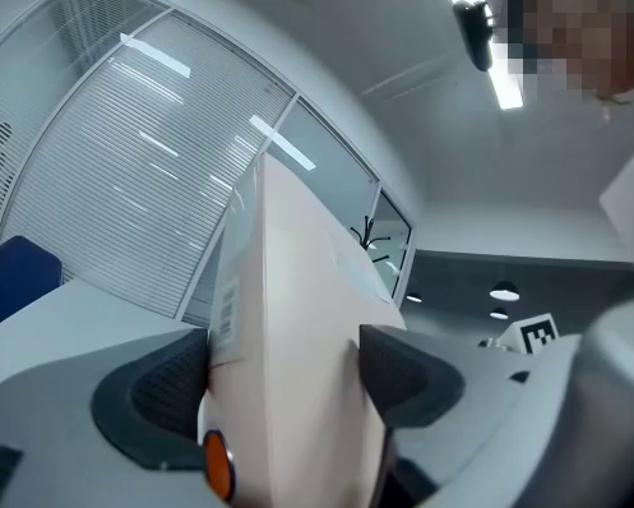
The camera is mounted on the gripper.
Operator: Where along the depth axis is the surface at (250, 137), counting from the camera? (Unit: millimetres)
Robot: 934 millimetres.
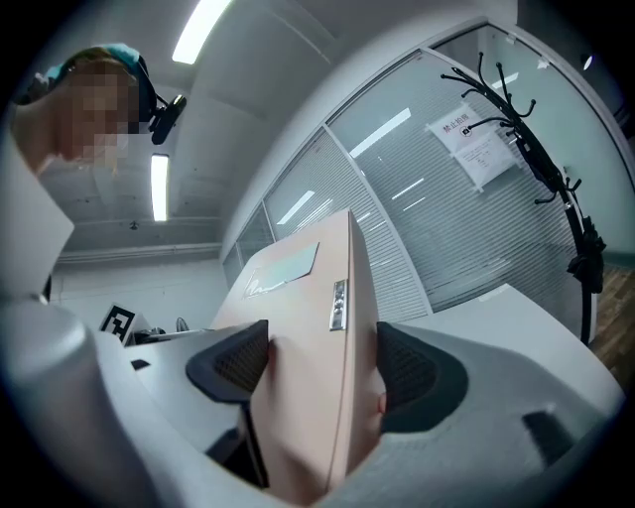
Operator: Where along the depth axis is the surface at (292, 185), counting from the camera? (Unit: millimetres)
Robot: 1380 millimetres.
